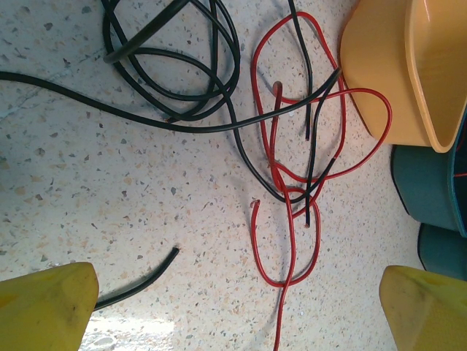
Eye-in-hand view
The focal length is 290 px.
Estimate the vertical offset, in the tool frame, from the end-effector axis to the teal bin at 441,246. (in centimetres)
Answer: Down: 19.8cm.
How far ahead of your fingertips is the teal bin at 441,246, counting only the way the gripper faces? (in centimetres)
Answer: About 24.6cm.
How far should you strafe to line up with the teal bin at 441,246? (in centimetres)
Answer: Right: 28.9cm.
